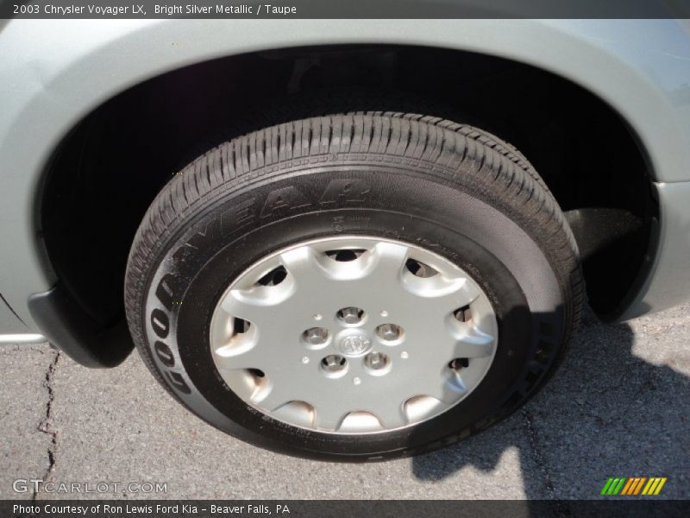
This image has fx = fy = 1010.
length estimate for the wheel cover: 0.41 m
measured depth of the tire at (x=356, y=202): 1.32 m
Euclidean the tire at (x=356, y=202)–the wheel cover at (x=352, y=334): 0.22 m
